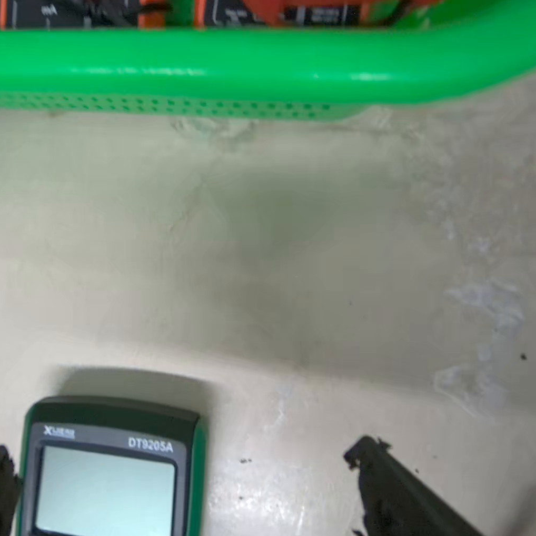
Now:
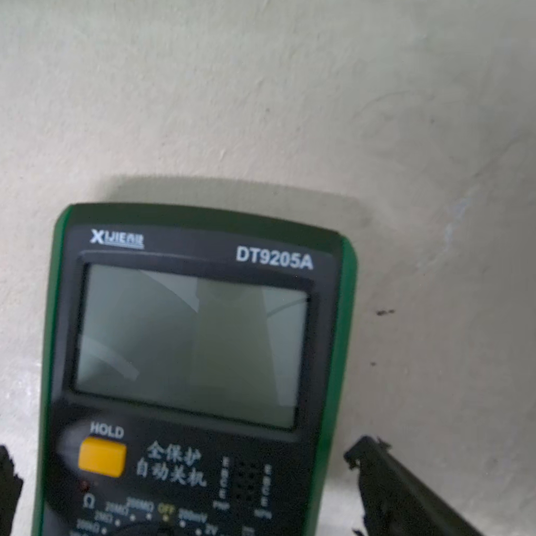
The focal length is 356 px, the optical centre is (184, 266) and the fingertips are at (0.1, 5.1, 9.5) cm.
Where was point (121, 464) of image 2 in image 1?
out of view
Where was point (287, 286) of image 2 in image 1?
[161, 460]
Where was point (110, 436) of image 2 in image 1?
out of view
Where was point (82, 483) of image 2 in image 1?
out of view
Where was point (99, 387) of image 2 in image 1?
[50, 529]
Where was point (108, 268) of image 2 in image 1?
[55, 448]
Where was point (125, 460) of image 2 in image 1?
out of view
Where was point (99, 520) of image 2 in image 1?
out of view
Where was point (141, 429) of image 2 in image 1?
out of view
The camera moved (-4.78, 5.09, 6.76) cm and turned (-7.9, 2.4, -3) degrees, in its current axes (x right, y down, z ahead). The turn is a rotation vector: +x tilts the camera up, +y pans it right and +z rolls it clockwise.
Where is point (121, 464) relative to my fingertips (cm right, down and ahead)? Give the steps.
Match in image 1: out of view, so can't triangulate
Depth by eye ~ 9.9 cm
Right of the camera ~ -1.8 cm
Down from the camera ~ 5.1 cm
Offset = (right, down, depth) - fingertips = (-1.8, 5.1, 9.9) - (0.1, 5.1, 9.5) = (-1.9, 0.0, 0.4) cm
Between the fingers? yes
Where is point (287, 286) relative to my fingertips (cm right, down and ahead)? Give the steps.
Match in image 1: (161, 460)
Lens distortion: small
Corrected for the turn = (161, 460) rotated by (7.9, -2.4, 3) degrees = (140, 399)
Disparity in x = 140 - 287 = -147 px
Pixels from centre = 140 - 184 = -44 px
Depth = (focal length * move right - pixels from centre * move ahead) / disparity = (356 * (-4.78) - (-44) * 6.76) / (-147) = (-1701.68 - (-297.44)) / (-147) = -1404.24 / (-147) = 9.6 cm
Right of the camera = (x - centre x) * depth / focal length = (287 - 184) * 9.6 / 356 = 2.8 cm
Down from the camera = (y - centre y) * depth / focal length = (286 - 266) * 9.6 / 356 = 0.5 cm
Offset = (right, down, depth) - fingertips = (2.8, 0.5, 9.6) - (0.1, 5.1, 9.5) = (2.7, -4.6, 0.1) cm
Between the fingers? no
